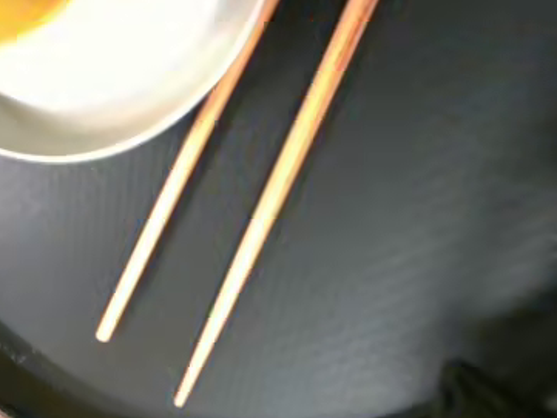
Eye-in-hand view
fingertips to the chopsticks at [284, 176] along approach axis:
11 centimeters.
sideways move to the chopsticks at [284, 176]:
Right: 3 centimeters.
